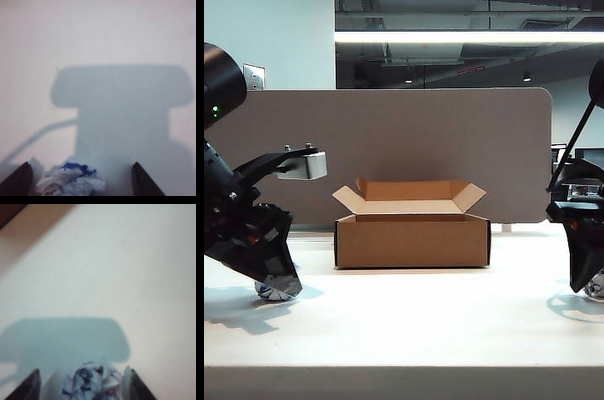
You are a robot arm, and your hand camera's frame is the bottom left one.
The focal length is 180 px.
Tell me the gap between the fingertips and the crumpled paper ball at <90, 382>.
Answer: 0.6 cm
